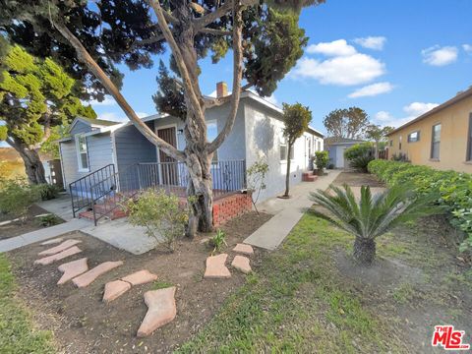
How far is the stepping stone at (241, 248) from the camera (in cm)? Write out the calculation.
Opposite edges: (233, 247), (253, 252)
Physical size: about 38.3 cm
Size in the image = sqrt((253 - 233)^2 + (252 - 247)^2) = 21 px
Focal length: about 190 px
Depth = focal length * physical size / size in the image = 190 * 38.3 / 21 = 346.5 cm
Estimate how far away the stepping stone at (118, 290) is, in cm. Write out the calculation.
Opposite edges: (102, 300), (130, 284)
Physical size: about 41.9 cm
Size in the image = sqrt((130 - 102)^2 + (300 - 284)^2) = 32 px
Depth = focal length * physical size / size in the image = 190 * 41.9 / 32 = 248.8 cm
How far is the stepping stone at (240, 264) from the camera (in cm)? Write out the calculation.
Opposite edges: (231, 261), (251, 270)
Physical size: about 34.9 cm
Size in the image = sqrt((251 - 231)^2 + (270 - 261)^2) = 22 px
Depth = focal length * physical size / size in the image = 190 * 34.9 / 22 = 301.4 cm
